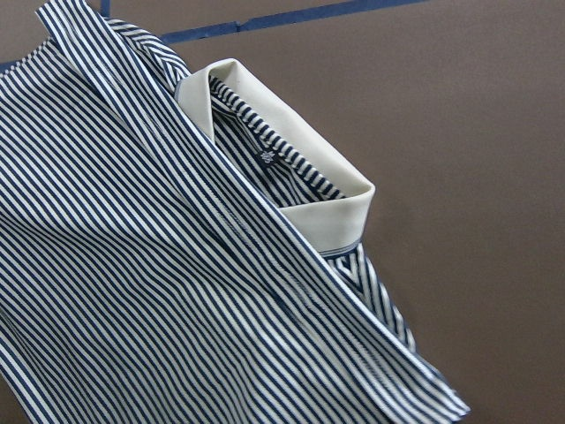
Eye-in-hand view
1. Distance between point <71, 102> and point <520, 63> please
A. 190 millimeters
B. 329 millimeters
B. 329 millimeters
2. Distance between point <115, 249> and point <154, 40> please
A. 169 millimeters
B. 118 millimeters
A. 169 millimeters
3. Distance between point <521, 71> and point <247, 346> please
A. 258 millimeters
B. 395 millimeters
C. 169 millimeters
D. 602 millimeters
A. 258 millimeters
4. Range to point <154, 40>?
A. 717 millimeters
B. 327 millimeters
B. 327 millimeters
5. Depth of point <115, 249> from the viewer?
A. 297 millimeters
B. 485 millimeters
A. 297 millimeters
